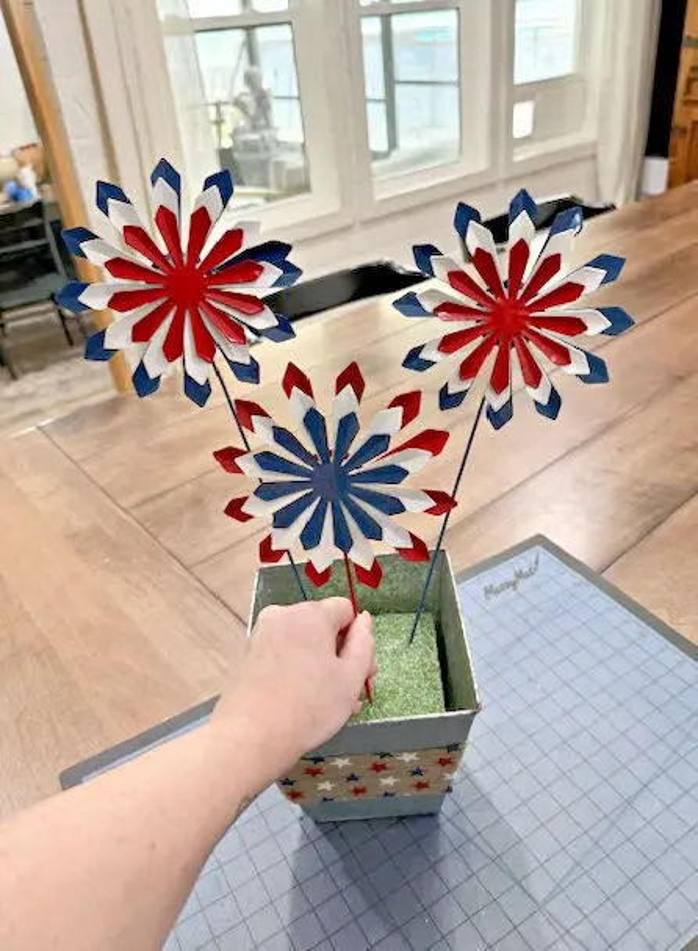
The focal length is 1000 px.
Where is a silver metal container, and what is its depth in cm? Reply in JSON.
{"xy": [387, 743], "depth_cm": 57.3}
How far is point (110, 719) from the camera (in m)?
0.738
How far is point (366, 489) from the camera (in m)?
0.551
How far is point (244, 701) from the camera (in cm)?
53.1
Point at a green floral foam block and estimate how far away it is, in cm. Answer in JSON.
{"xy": [406, 669], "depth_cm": 63.5}
